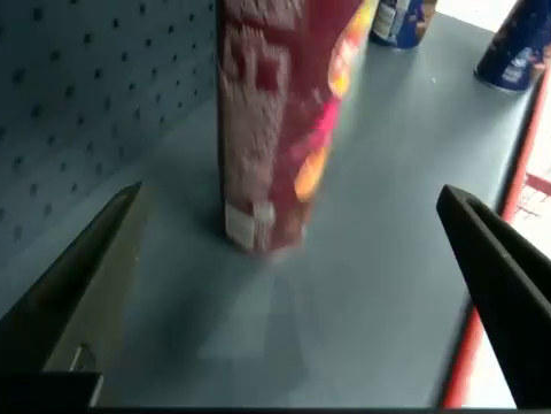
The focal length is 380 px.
Checking: how far is the spot at (61,200) from my camera right now? (Unit: cm) Leave out the unit. -> 28.0
distance from camera to the spot at (418,234)? (Unit: cm) Leave out the unit. -> 29.5
Judging by depth only, is the spot at (7,366) nearer to the viewer than the maroon can at (273,127)? -> Yes
What distance is there between the spot at (7,366) and the spot at (156,276)? (Unit: cm) Leave out the unit. -> 20.2
Find the depth of the spot at (392,125). (Unit: cm) Leave out the unit. -> 37.8
Pick the nearer of the spot at (178,280) and the spot at (312,168). -> spot at (312,168)
What distance separates the maroon can at (273,127) from the spot at (392,125)? (Unit: cm) Leave out the unit. -> 23.1
